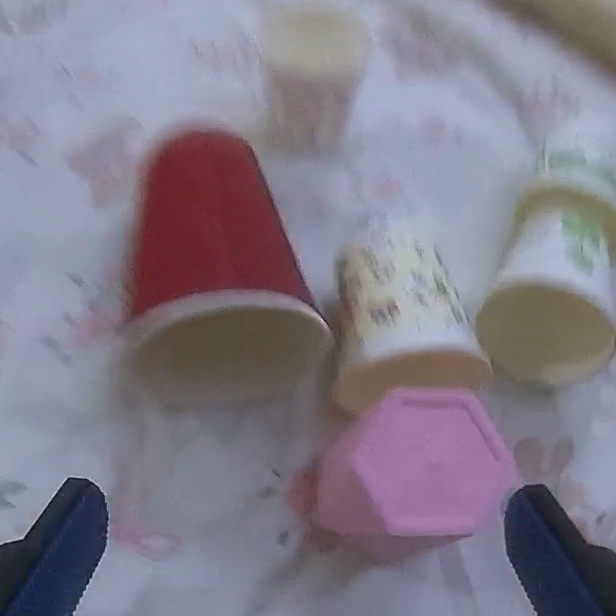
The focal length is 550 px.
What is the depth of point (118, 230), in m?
0.292
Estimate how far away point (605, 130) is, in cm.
29.5
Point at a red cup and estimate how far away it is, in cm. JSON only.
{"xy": [228, 324], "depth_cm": 20.8}
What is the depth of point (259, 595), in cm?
22.6
